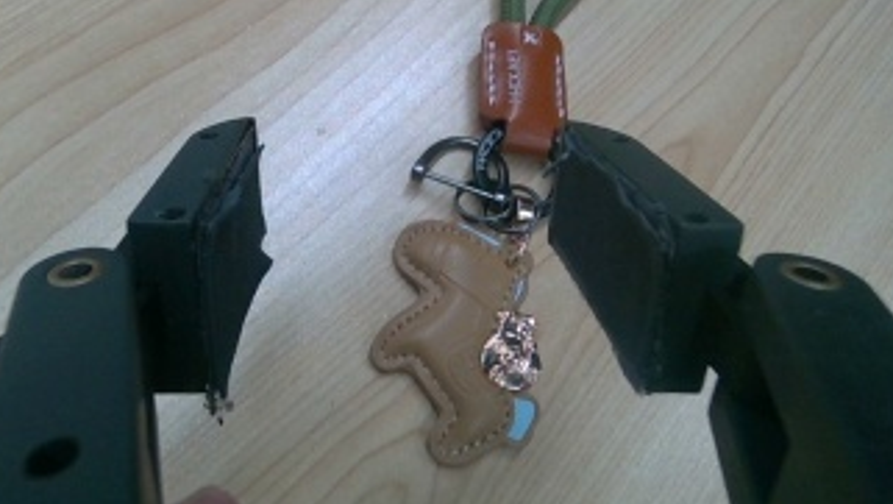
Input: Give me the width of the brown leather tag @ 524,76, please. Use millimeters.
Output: 25 mm
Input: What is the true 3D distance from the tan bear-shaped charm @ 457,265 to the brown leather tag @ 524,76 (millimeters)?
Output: 58 mm
